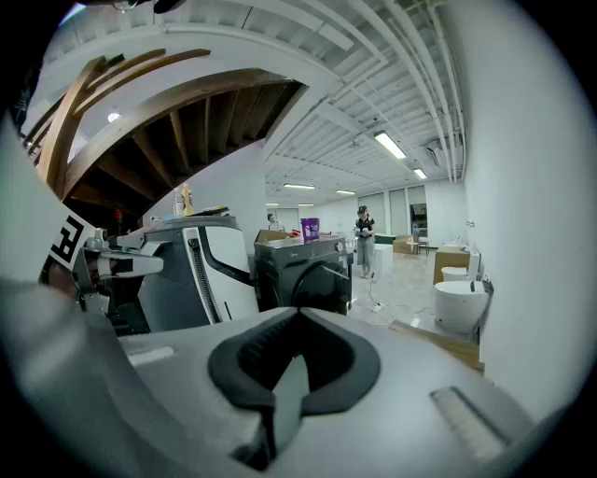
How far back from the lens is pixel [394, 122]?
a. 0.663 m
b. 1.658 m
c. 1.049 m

b

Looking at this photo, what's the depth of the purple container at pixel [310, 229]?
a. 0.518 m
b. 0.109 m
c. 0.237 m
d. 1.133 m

d

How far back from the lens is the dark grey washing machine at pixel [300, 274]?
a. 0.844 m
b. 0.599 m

a

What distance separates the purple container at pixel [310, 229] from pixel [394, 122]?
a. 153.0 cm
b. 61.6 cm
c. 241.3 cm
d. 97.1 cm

c

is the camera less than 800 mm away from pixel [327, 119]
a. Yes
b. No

b

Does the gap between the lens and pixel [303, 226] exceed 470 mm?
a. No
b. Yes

b

